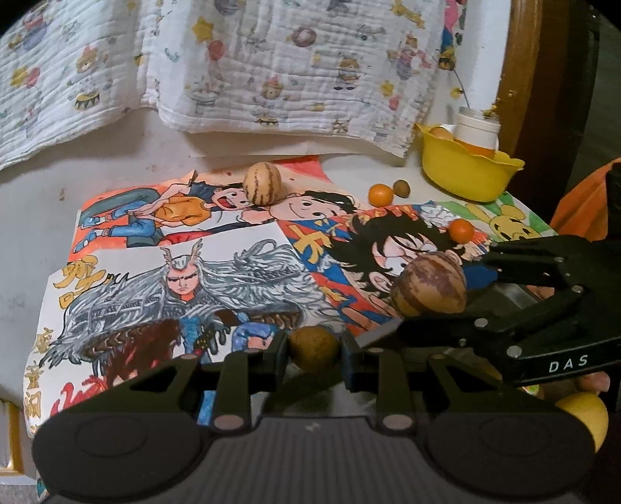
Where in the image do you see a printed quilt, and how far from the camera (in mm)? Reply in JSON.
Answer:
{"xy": [233, 62], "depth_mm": 270}

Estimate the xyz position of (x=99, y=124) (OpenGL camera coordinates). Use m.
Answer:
(-0.256, 0.172, -0.239)

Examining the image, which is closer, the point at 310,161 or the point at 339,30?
the point at 339,30

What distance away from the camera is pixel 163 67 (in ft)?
0.74

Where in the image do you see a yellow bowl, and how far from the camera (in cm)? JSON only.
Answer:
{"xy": [466, 171], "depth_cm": 41.2}

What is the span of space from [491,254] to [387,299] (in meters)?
0.10

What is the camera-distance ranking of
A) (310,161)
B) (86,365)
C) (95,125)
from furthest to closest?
(310,161) → (95,125) → (86,365)

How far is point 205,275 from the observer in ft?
0.79

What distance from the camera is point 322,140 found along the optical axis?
1.409 feet

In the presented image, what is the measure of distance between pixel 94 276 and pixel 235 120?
242 mm

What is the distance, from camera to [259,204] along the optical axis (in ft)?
1.14

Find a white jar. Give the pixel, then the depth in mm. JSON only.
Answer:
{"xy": [477, 128], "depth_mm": 389}

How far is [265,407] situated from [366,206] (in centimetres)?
30.0

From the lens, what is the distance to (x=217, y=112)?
0.944ft

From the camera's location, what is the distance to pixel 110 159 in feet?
0.99

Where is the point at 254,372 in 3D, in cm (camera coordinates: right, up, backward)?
(-2.3, -4.1, -10.6)

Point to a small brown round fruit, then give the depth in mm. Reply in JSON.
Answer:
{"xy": [313, 348], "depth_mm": 142}

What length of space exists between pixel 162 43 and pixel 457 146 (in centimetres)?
43.4

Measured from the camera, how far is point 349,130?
42.2cm

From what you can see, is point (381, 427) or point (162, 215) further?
point (162, 215)

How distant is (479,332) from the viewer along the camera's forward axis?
4.71 inches
